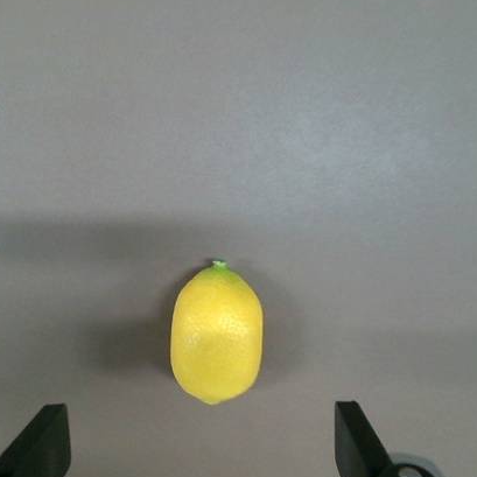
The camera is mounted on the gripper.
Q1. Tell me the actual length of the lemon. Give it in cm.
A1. About 9 cm

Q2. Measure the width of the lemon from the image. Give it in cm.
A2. About 5 cm

